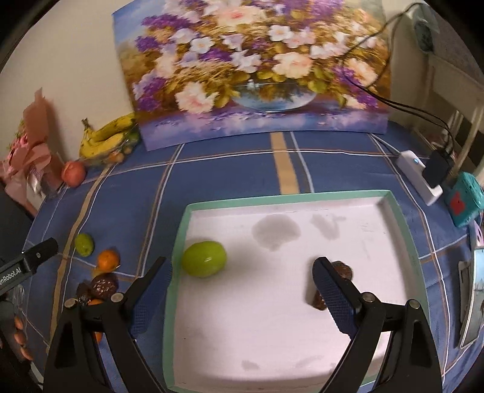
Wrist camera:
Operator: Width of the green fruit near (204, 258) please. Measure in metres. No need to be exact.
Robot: about 0.05m
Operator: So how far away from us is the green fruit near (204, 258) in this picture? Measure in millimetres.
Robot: about 186mm
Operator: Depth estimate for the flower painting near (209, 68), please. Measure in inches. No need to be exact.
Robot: about 11in
